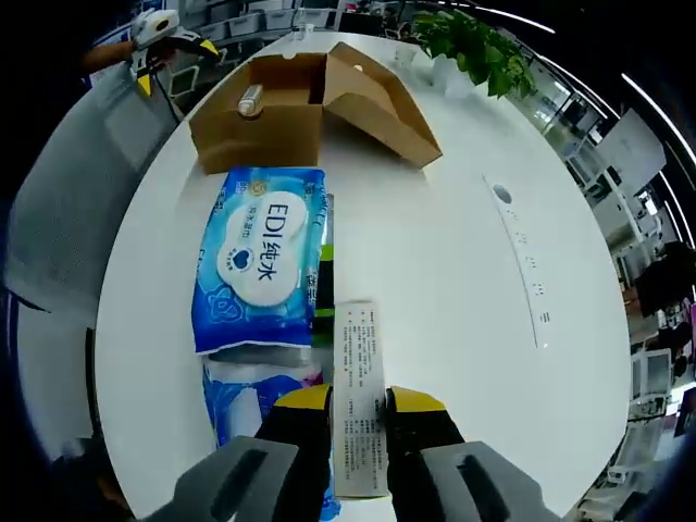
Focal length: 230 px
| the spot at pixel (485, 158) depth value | 35.8 centimetres |
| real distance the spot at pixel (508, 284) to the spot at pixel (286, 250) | 26.3 centimetres |
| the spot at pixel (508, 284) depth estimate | 25.2 centimetres |
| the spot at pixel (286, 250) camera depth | 17.9 centimetres |
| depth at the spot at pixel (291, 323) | 15.4 centimetres |
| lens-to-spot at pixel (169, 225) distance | 19.8 centimetres |
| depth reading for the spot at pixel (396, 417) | 7.8 centimetres |
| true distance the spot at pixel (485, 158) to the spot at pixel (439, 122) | 12.2 centimetres |
